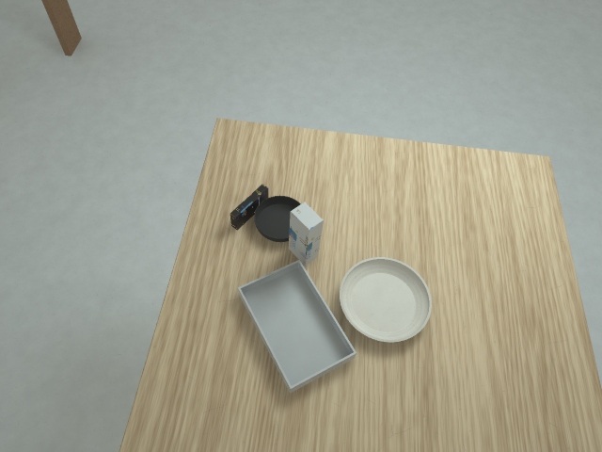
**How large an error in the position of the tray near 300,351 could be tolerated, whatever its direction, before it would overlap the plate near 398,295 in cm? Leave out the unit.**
2.1

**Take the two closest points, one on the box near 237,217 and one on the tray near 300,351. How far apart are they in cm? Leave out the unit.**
13.7

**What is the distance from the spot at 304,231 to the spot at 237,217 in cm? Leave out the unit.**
17.1

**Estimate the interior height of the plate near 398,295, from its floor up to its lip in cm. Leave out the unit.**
1.9

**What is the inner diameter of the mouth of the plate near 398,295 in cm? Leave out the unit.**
17.0

